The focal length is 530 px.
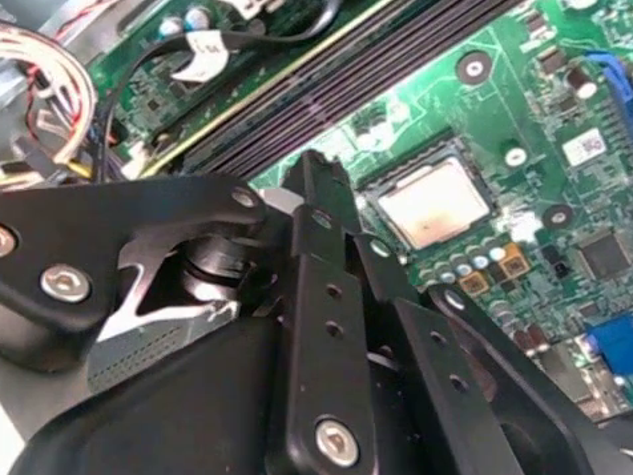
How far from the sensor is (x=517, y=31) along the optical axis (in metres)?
0.179

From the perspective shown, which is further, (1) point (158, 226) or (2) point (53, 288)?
(1) point (158, 226)

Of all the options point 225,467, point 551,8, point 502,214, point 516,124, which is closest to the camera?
point 225,467

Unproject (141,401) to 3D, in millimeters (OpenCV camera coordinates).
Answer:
(-21, 20, 63)

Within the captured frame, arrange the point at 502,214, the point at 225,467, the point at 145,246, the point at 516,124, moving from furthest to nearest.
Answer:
the point at 502,214
the point at 516,124
the point at 145,246
the point at 225,467

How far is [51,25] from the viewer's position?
0.180 m

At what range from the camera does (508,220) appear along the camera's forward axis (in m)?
0.223

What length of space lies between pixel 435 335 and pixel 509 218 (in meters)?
0.139

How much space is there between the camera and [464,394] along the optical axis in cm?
8.5

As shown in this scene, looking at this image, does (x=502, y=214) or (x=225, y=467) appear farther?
(x=502, y=214)

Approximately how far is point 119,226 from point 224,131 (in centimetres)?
11.3

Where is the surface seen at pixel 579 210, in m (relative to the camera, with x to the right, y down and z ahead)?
(0.106, -0.011, 0.220)

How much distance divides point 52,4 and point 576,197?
0.700ft

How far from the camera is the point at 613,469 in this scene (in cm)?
9.2

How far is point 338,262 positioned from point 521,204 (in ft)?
0.448

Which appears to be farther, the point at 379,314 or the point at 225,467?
the point at 379,314

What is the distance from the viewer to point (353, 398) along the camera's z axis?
0.073m

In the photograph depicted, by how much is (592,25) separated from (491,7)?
0.037 m

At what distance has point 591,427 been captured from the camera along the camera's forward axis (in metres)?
0.100

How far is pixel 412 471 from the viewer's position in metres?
0.075

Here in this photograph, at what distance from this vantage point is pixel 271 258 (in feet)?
0.371

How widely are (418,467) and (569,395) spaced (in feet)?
0.629

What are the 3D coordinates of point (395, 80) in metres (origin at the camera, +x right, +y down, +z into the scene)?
(0.027, -0.055, 0.183)
